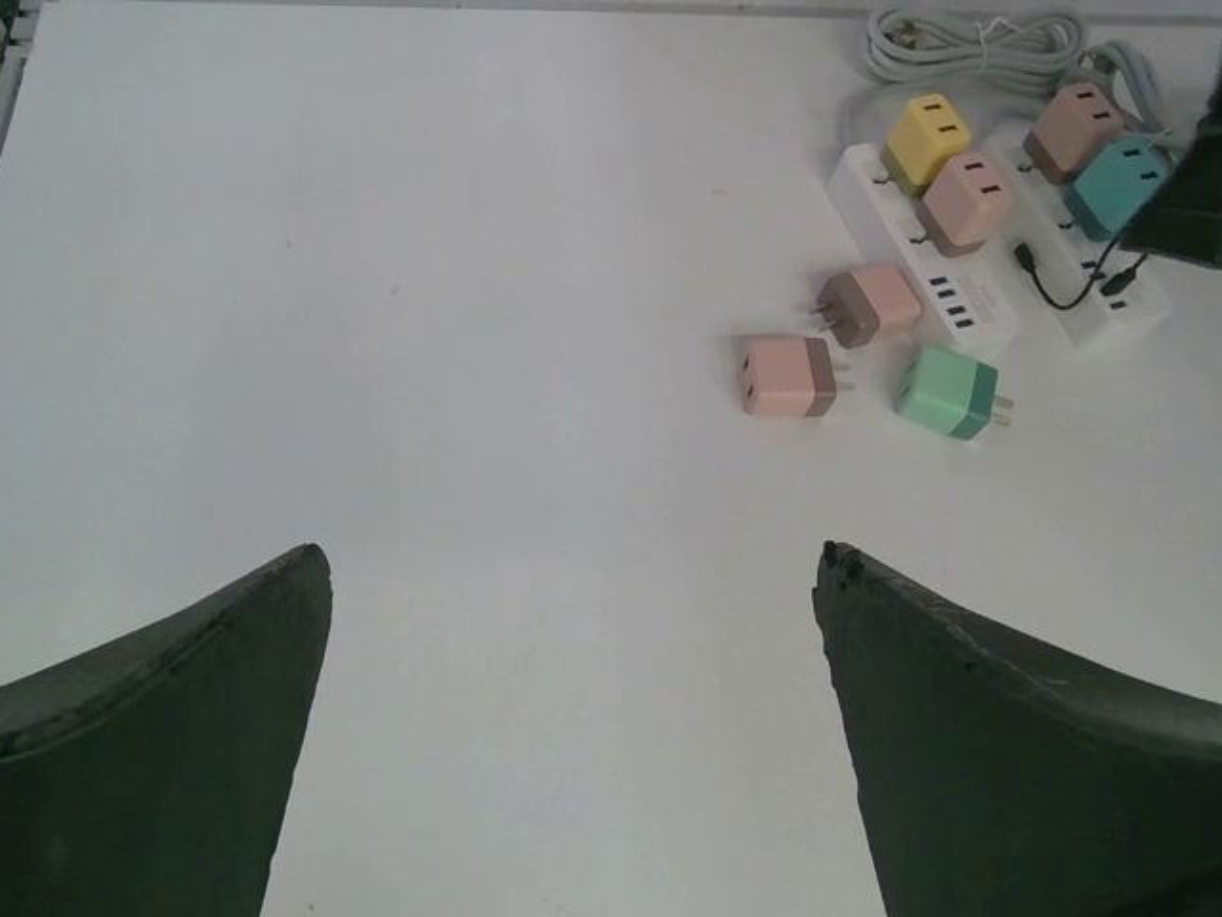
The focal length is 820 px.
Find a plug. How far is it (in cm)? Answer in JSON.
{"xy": [949, 400], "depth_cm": 45.3}
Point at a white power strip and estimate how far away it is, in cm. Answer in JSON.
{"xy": [967, 319], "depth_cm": 47.3}
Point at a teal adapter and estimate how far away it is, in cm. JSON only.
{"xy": [1125, 172], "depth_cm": 47.7}
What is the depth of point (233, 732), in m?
0.106
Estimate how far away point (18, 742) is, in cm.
6.6
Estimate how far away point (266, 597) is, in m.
0.118
